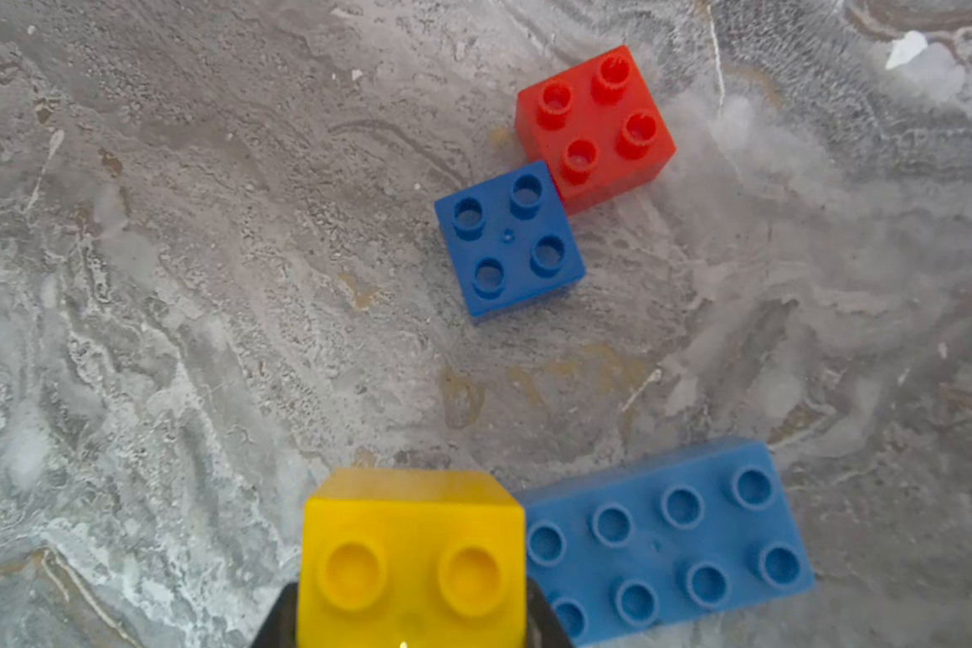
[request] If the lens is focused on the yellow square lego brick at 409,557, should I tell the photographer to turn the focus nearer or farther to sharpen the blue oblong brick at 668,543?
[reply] farther
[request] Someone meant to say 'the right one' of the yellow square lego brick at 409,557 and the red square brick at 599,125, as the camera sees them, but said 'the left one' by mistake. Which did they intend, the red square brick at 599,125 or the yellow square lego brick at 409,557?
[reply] the red square brick
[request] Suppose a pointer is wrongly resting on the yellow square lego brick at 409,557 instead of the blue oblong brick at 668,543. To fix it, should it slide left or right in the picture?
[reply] right
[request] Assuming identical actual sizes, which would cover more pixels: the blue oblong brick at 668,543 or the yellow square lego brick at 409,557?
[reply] the yellow square lego brick
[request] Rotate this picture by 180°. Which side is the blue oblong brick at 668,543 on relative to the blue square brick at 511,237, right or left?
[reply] left
